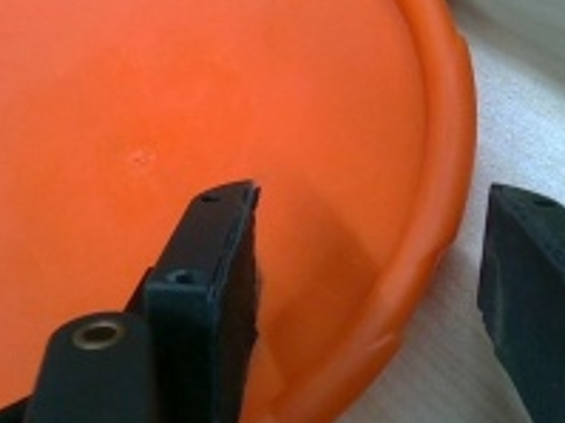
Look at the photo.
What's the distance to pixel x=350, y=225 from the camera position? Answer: 0.123 meters.
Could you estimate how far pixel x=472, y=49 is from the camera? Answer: 0.135 meters.
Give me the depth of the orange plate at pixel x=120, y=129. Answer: 0.146 meters.
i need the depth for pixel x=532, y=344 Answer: 0.079 meters.
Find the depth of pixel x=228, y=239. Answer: 0.080 meters.
